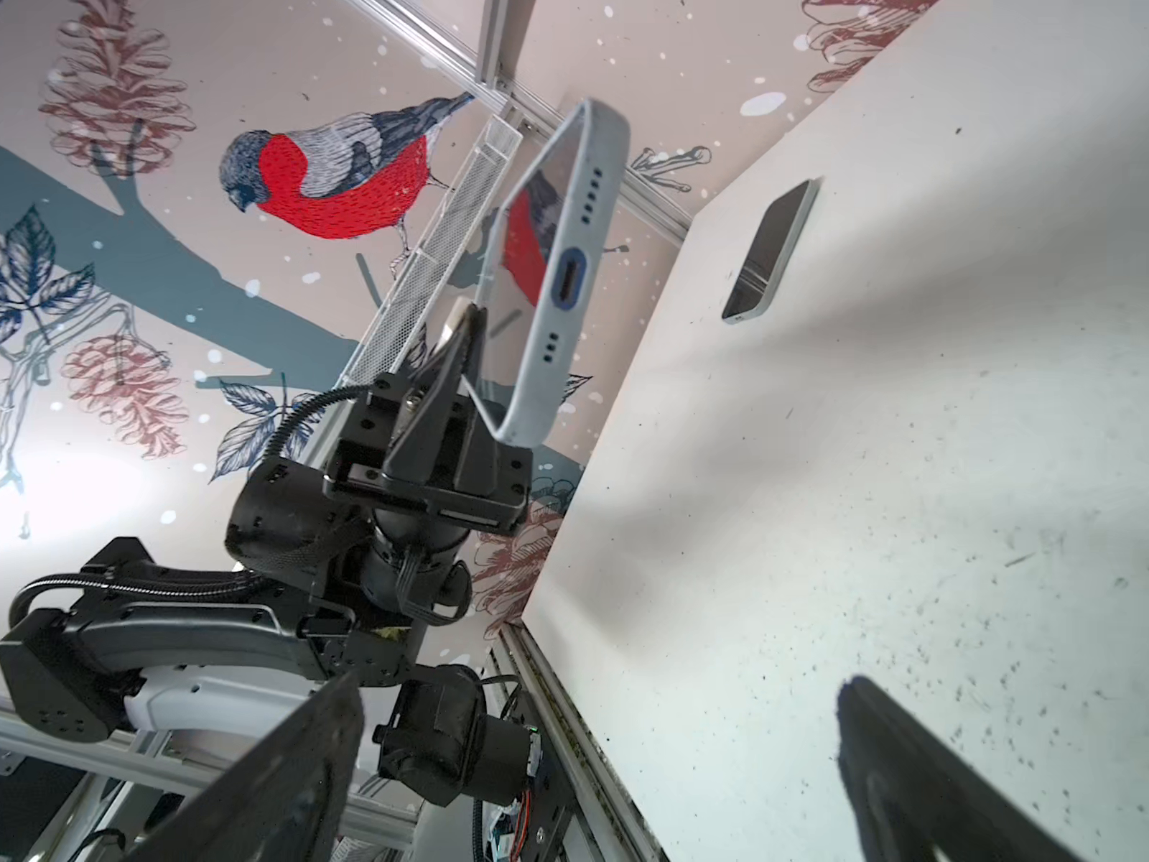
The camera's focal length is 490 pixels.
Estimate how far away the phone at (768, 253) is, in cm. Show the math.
Real size ~ 15.6 cm
Opposite edges: (740, 320), (798, 185)
Apparent size = sqrt((798 - 740)**2 + (320 - 185)**2) = 147 px
Distance from the camera = focal length * real size / apparent size = 490 * 15.6 / 147 = 52.0 cm
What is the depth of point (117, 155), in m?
0.651
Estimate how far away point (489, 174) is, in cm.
75.5
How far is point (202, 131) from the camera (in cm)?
68.6
